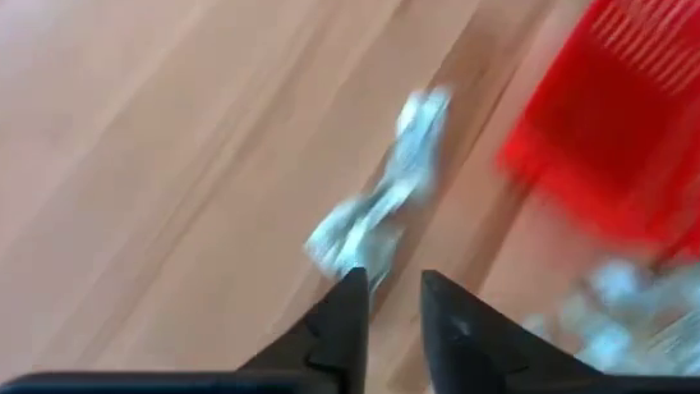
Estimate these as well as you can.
1. Is the red basket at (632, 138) at a distance of less than 0.4 m from the tips of the gripper fingers? True or false?
true
